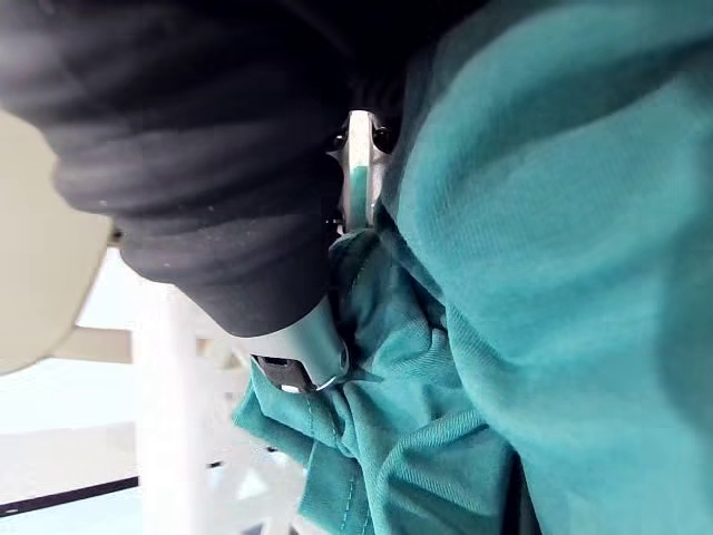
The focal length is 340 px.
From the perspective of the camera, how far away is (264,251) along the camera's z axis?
84 millimetres

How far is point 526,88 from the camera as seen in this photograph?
0.063 m

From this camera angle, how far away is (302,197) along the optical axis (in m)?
0.083

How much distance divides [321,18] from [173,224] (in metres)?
0.056

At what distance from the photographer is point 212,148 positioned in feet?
0.237

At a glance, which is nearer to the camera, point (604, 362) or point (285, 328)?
point (604, 362)

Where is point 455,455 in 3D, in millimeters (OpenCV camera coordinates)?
(28, 46, 90)

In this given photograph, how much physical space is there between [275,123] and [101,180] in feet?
0.125

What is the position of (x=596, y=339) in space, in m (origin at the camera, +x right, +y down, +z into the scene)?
(0.047, 0.011, 0.065)

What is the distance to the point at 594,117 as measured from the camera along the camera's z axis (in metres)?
0.062

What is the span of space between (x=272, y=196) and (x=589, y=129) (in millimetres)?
66

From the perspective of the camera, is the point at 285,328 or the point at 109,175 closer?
the point at 109,175

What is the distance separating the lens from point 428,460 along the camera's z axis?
0.315 feet

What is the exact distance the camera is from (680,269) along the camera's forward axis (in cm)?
5.9

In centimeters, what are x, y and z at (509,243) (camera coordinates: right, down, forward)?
(3.2, -0.8, 6.7)

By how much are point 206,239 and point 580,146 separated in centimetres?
8.3

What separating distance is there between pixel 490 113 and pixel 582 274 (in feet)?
0.119

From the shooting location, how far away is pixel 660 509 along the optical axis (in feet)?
0.203

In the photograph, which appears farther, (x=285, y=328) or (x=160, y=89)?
(x=285, y=328)

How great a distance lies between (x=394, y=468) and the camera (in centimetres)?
9.8
